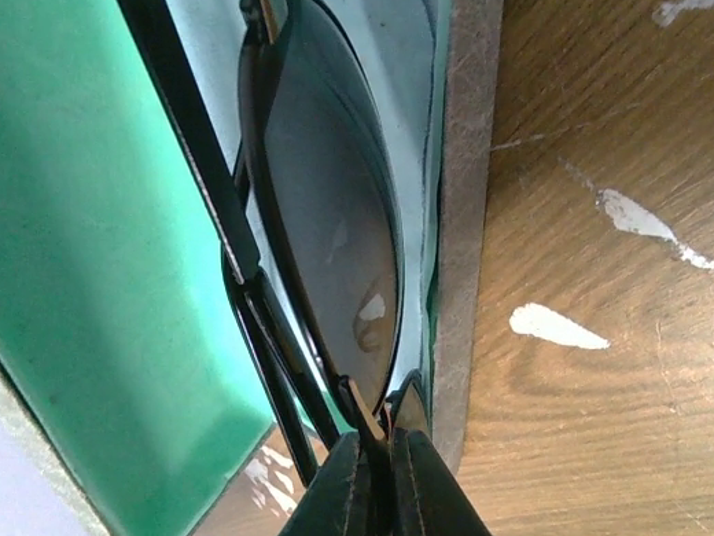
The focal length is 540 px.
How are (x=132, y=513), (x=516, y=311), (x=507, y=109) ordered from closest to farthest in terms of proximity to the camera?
(x=507, y=109), (x=516, y=311), (x=132, y=513)

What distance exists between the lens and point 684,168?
0.272 ft

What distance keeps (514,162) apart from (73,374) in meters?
0.105

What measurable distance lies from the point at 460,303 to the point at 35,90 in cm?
9.6

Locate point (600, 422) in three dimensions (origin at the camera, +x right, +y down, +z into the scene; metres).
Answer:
(0.058, 0.037, 0.124)

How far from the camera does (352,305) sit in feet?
0.315

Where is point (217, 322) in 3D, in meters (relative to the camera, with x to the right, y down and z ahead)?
(-0.043, 0.017, 0.169)

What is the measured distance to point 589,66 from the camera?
3.30 inches

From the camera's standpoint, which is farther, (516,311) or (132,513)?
(132,513)

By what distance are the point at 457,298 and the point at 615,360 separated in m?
0.036

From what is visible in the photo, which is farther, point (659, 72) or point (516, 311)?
point (516, 311)

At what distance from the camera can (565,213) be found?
0.331 feet

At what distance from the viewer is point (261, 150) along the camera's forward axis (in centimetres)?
7.7

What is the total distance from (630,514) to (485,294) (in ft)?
0.234

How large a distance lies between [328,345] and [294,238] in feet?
0.064

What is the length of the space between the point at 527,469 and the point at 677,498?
0.132 feet

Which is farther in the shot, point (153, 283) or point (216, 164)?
point (153, 283)

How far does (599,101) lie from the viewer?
0.086 m

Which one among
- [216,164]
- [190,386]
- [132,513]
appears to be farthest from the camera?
[190,386]

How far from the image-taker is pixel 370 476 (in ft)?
0.266

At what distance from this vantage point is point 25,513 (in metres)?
0.646

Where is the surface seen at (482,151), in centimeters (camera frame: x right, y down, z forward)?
(2.3, -2.1, 9.8)

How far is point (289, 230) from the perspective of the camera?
8.1cm
